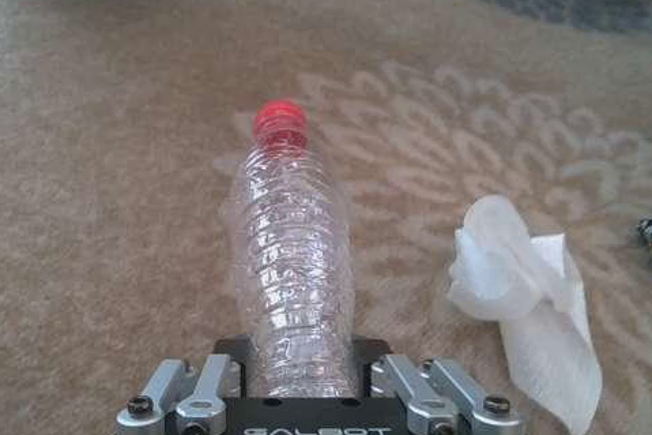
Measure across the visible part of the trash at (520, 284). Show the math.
Real size ~ 10.7 cm
Edge pixels: (466, 214), (601, 389)
Apparent size = sqrt((601 - 466)**2 + (389 - 214)**2) = 221 px
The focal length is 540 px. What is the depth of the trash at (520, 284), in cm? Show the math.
Depth = focal length * real size / apparent size = 540 * 10.7 / 221 = 26.1 cm
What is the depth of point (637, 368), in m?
0.287
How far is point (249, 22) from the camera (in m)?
0.528
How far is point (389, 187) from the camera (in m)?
0.369
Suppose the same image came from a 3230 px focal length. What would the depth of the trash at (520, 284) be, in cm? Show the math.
Depth = focal length * real size / apparent size = 3230 * 10.7 / 221 = 156.4 cm
